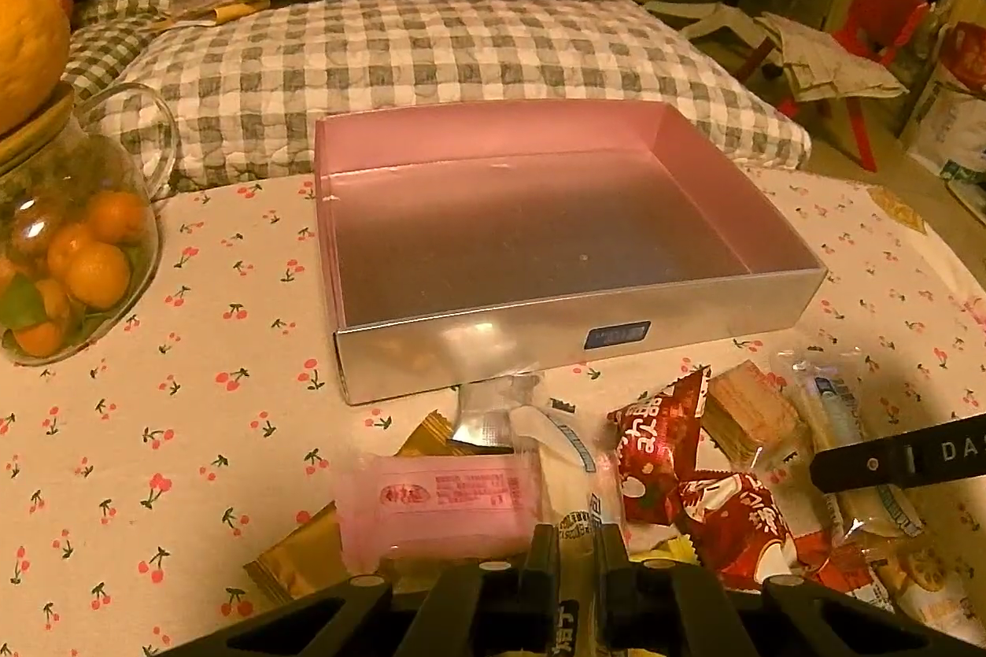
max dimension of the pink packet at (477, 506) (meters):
0.070
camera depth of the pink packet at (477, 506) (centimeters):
19.3
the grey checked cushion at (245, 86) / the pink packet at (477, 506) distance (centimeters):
33.0
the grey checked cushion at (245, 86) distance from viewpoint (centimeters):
30.5
